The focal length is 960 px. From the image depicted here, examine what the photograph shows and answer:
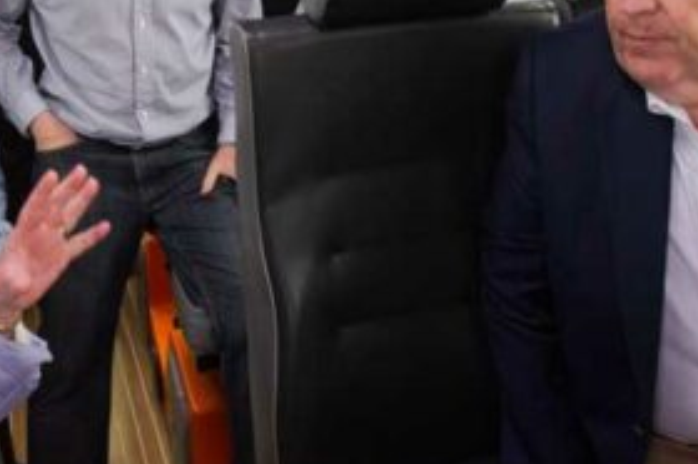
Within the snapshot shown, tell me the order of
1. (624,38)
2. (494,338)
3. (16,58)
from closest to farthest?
(624,38) → (494,338) → (16,58)

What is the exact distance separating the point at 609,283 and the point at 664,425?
28 centimetres

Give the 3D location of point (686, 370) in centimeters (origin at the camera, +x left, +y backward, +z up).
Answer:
(-50, -159, -21)

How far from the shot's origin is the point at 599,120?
1.53m

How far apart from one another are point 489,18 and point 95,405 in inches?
49.4

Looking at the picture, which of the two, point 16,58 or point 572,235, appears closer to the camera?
point 572,235

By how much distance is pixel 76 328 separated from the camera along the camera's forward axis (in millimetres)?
2162

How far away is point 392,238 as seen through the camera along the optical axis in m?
1.71

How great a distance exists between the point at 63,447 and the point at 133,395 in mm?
1142

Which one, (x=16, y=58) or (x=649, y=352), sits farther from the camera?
(x=16, y=58)

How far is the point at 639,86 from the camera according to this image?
152cm

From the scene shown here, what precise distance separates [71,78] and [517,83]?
3.68 feet

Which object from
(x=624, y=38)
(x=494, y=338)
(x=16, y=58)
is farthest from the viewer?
(x=16, y=58)

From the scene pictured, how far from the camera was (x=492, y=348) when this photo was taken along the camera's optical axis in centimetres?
173

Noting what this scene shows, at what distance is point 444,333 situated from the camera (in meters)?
1.79

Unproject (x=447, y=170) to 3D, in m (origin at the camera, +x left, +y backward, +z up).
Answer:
(-0.17, -1.73, 0.11)

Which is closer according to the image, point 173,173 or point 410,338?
point 410,338

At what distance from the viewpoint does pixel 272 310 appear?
5.32ft

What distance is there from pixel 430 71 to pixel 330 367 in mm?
537

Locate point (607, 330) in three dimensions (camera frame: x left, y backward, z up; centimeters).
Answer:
(-39, -158, -15)

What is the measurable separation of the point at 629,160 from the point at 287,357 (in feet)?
2.04

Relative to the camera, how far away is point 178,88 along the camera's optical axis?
89.4 inches

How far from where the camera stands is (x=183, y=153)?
2278mm
